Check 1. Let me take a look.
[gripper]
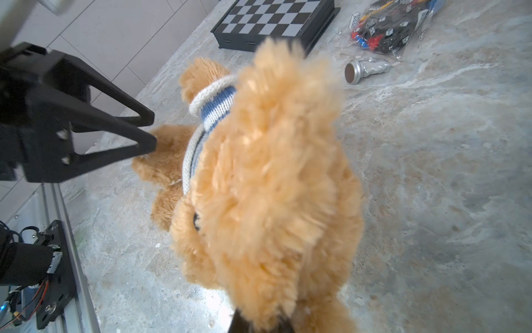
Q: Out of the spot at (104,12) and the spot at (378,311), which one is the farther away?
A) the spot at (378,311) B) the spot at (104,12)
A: B)
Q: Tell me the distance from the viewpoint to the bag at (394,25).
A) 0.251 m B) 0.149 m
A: A)
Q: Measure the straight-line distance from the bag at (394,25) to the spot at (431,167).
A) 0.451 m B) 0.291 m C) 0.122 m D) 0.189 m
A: D)
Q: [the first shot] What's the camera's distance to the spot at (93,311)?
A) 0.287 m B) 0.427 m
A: A)
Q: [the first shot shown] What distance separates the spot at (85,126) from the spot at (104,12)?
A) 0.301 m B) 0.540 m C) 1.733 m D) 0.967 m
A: B)
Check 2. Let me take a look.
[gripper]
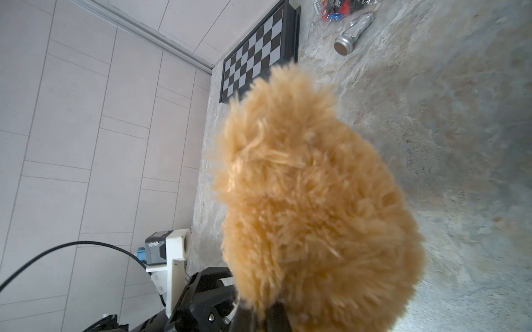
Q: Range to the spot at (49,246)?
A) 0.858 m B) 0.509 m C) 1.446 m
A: B)
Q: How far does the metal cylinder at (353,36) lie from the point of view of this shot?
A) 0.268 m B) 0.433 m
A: A)
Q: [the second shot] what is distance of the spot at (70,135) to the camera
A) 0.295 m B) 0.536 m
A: B)
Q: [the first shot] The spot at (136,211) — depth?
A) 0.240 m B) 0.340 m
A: B)
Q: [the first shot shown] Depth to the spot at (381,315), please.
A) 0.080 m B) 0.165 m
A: B)
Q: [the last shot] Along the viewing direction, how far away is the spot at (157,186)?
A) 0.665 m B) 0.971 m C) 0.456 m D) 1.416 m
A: A)
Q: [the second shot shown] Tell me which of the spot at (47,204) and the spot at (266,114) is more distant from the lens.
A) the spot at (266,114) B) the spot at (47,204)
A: B)
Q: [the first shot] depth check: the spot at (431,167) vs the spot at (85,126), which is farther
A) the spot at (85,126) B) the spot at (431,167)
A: B)
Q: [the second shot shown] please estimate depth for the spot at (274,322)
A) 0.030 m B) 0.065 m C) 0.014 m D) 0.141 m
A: B)
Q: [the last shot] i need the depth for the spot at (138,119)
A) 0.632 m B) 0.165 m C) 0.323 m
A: A)
